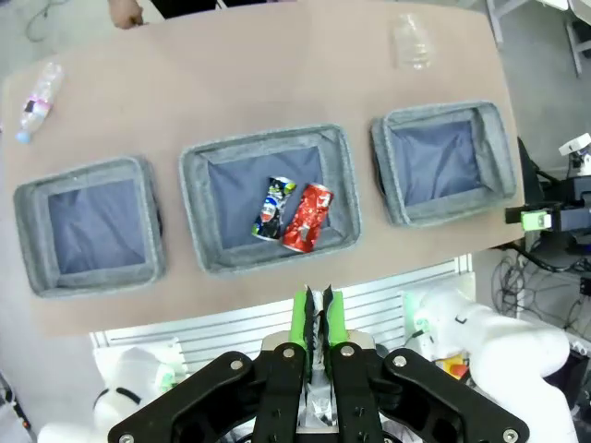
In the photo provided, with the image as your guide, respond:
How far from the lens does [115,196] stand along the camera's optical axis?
56.4 cm

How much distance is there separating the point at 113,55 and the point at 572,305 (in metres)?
3.053

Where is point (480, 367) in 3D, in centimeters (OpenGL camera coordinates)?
(33.0, -25.8, -50.8)

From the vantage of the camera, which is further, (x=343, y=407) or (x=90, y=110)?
(x=90, y=110)

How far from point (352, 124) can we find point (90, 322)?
669 mm

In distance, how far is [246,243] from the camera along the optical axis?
2.019 feet

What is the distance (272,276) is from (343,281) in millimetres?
141

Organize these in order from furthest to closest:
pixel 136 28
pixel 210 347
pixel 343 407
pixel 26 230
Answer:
pixel 210 347 > pixel 136 28 > pixel 26 230 > pixel 343 407

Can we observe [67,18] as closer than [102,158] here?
No

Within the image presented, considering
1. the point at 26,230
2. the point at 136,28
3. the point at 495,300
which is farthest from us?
the point at 495,300

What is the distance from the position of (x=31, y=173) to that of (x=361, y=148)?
68.7cm

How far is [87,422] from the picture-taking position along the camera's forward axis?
4.796 feet

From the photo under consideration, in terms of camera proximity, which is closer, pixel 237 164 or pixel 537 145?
pixel 237 164

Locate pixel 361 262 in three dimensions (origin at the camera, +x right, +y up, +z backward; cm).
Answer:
(12.5, -7.4, -66.1)

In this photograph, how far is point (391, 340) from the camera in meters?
0.850

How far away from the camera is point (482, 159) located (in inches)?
25.96

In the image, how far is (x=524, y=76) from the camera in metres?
1.729

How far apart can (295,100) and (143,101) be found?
0.293 m

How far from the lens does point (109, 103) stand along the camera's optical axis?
1.801 feet

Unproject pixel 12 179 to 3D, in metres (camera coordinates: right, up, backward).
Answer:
(-0.613, 0.099, -0.520)

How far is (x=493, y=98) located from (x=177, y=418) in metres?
0.867

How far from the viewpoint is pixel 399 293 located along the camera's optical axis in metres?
0.837

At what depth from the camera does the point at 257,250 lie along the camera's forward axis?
619 millimetres
